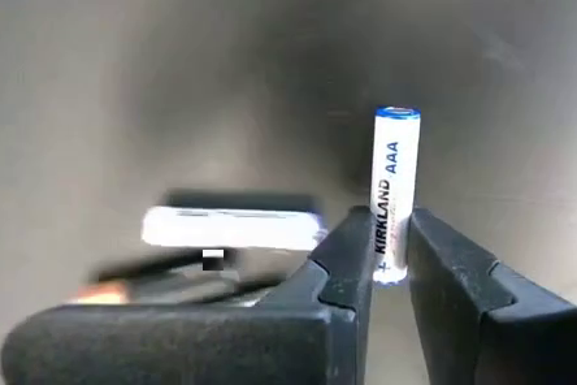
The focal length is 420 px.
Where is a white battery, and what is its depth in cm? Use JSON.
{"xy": [393, 182], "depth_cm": 10.6}
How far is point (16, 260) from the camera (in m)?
0.124
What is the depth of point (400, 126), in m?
0.104
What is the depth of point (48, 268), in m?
0.126
